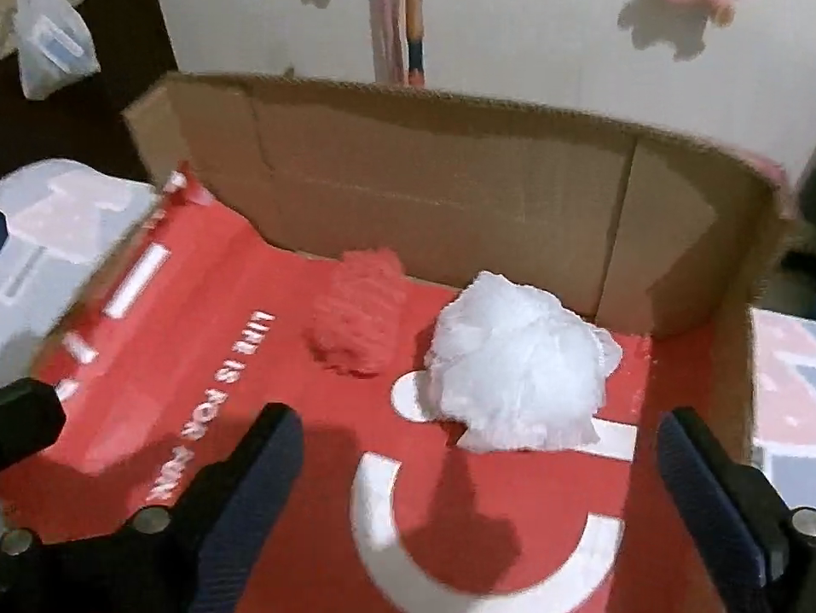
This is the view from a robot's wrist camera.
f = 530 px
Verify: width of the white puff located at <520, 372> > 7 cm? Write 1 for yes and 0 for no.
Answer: 1
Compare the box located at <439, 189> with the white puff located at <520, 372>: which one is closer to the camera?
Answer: the white puff
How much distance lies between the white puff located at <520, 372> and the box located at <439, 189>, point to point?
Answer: 0.109 m
